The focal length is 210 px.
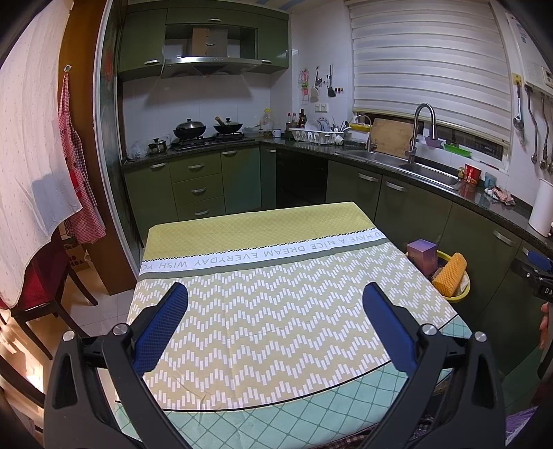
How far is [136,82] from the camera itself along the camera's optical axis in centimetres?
139.8

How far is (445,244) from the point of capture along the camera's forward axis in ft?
2.453

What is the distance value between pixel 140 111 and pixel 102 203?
4.111 ft

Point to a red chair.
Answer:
(37, 286)

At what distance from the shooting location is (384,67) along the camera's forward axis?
1.179m

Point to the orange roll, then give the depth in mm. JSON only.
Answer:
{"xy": [449, 275], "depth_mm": 377}

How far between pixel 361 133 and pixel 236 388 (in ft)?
5.983

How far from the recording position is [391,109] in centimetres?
129.7

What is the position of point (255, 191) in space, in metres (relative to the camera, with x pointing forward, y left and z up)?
(2.093, 0.177, 0.352)

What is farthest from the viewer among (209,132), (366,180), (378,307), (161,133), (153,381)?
(209,132)

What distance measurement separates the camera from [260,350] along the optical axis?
26.4cm

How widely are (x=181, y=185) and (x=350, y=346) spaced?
1746 mm

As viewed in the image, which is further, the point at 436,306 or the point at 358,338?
the point at 436,306

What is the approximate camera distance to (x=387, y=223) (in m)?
1.024

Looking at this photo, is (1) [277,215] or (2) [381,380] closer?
(2) [381,380]

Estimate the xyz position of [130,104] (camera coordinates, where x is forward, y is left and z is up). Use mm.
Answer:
(1480, 1414, 1199)

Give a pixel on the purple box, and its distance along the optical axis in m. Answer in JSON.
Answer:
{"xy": [422, 255], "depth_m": 0.433}

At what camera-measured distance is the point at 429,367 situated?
1.69 inches

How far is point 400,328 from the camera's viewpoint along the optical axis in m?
0.067

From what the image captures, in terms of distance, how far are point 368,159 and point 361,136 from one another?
1.982 ft
